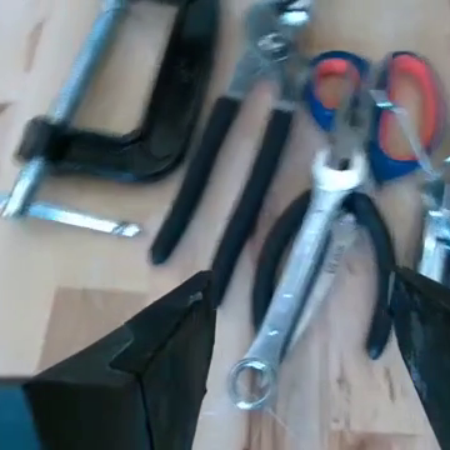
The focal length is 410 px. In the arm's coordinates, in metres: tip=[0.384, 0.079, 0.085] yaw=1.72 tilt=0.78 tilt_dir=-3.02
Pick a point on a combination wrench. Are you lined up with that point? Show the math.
Combination wrench: at (299, 298)
Going straight down, the gripper lands at: (279, 336)
Gap right in the picture ≈ 0.010 m
Gap up in the picture ≈ 0.018 m
Picture right, in the arm's axes = (cos(yaw), sin(yaw)) = (cos(1.72), sin(1.72)) = (-0.149, 0.989)
Picture up, in the arm's axes = (-sin(yaw), cos(yaw)) = (-0.989, -0.149)
Move = gap right × picture right + gap up × picture up = 0.010 × (-0.149, 0.989) + 0.018 × (-0.989, -0.149) = (-0.019, 0.007) m
New position = tip + move = (0.384, 0.079) + (-0.019, 0.007) = (0.365, 0.086) m
Distance to move = √((-0.019)² + 0.007²) = 0.02025 m
Lined up (within 0.02 m)? 0.02025 ≥ 0.02, so no
